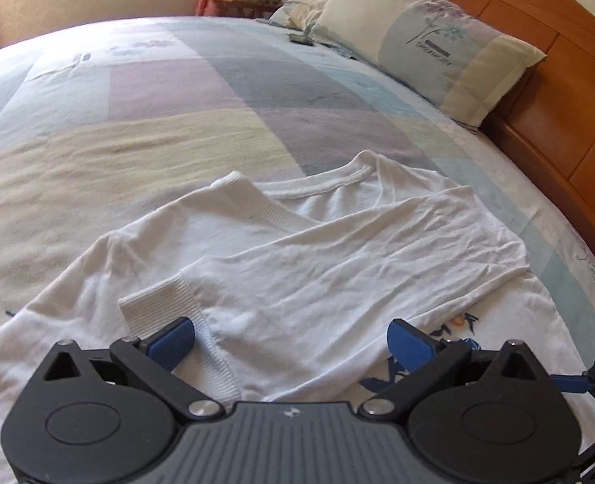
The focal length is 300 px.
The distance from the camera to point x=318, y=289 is 191 millimetres.
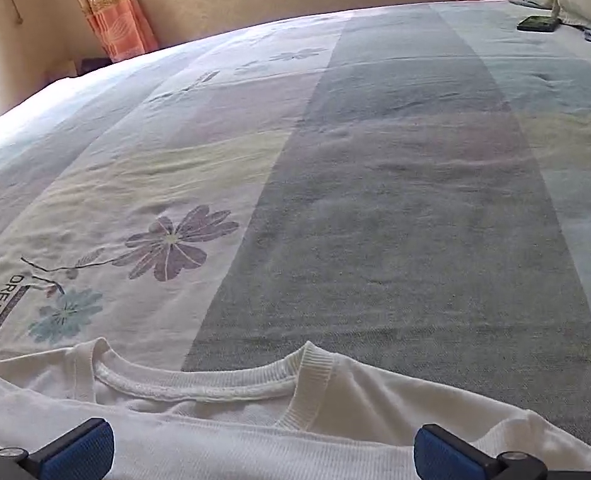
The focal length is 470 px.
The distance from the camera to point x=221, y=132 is 571 millimetres.
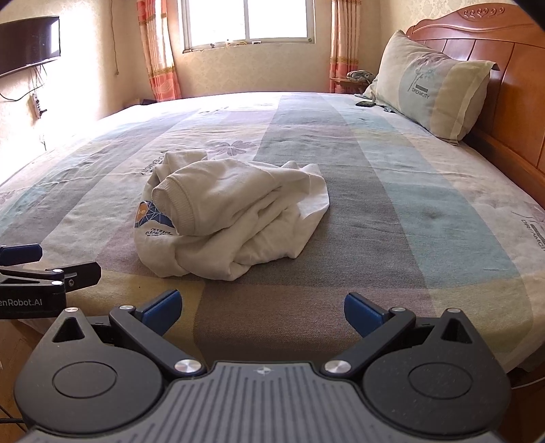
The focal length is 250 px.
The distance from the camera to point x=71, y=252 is 307 millimetres.
